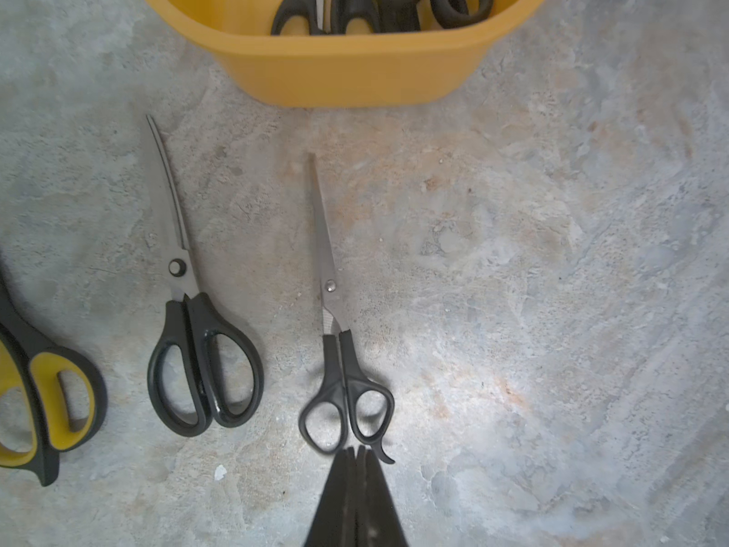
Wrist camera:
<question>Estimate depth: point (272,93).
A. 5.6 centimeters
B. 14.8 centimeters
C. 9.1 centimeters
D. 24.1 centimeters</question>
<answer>B. 14.8 centimeters</answer>
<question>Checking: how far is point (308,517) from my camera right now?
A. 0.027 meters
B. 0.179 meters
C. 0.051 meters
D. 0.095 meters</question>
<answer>B. 0.179 meters</answer>
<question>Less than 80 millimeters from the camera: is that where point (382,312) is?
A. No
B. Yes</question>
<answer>A. No</answer>
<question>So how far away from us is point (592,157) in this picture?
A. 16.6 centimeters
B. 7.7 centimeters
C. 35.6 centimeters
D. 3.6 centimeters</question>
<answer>A. 16.6 centimeters</answer>
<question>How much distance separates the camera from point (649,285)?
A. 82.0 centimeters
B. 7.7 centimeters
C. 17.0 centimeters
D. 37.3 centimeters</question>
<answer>C. 17.0 centimeters</answer>
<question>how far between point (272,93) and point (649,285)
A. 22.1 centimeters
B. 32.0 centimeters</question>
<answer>A. 22.1 centimeters</answer>
